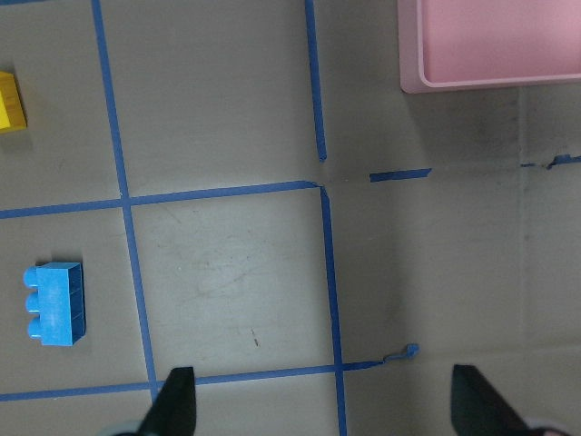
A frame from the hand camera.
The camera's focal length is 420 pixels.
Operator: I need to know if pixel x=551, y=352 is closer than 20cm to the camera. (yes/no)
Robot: no
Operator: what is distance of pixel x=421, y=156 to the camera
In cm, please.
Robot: 50.3cm
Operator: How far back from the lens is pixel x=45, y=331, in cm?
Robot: 49.8cm
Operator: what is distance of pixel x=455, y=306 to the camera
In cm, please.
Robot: 53.1cm
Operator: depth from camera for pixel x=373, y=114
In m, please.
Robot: 0.495m
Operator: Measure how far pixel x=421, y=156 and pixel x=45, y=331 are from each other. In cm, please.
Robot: 49.2cm
